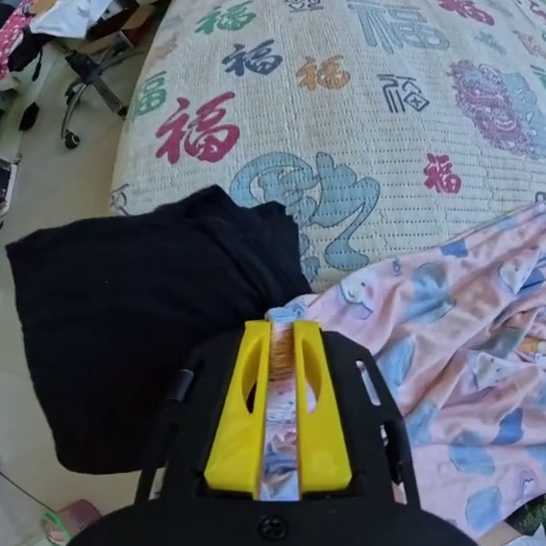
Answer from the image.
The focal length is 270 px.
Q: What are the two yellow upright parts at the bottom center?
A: Gripper fingers
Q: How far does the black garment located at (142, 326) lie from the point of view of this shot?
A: About 0.188 meters
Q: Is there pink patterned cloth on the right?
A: Yes, there is pink patterned cloth on the right.
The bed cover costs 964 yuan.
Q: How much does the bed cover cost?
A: 964 yuan
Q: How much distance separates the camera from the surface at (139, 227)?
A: About 0.218 meters
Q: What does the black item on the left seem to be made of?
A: It seems to be made of fabric.
